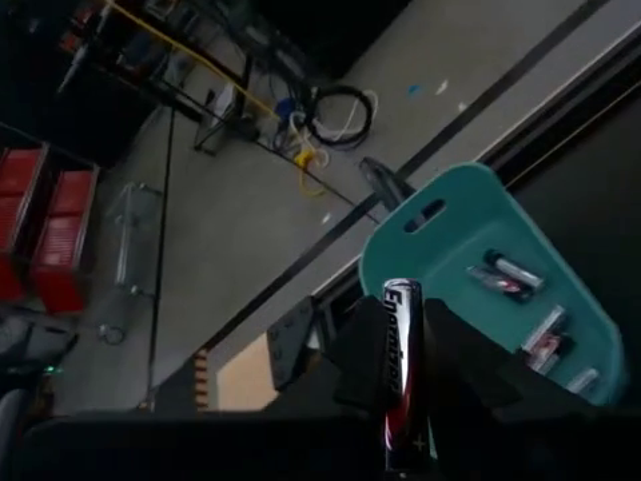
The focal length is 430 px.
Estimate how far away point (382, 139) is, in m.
1.812
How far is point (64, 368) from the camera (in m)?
3.367
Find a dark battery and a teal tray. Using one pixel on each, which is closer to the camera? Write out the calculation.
Dark battery: at (403, 433), depth ≈ 8.7 cm
Teal tray: at (481, 222), depth ≈ 29.7 cm
Depths: 8.7 < 29.7
Answer: dark battery
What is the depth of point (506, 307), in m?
0.272
